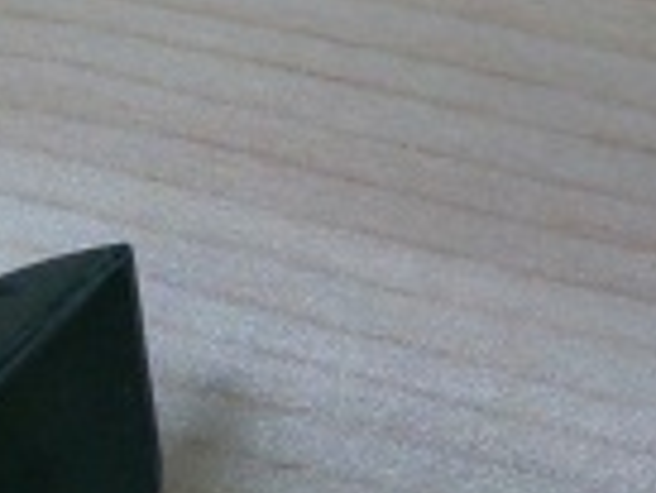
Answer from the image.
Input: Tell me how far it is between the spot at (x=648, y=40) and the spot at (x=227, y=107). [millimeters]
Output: 47 mm
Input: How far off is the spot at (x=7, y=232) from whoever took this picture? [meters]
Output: 0.117 m
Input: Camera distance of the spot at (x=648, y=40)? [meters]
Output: 0.111 m
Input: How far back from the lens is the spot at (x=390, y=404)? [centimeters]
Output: 10.0 cm
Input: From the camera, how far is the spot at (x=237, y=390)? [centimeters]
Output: 10.4 cm
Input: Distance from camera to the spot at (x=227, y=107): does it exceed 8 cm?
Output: yes
